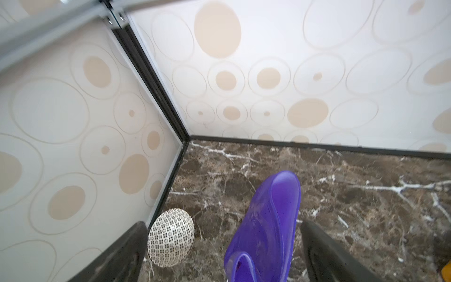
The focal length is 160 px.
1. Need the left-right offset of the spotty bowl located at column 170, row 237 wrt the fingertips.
left by 12.2 cm
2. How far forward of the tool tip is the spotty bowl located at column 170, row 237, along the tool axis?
16.9 cm
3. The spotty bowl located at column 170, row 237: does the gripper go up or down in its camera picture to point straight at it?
down
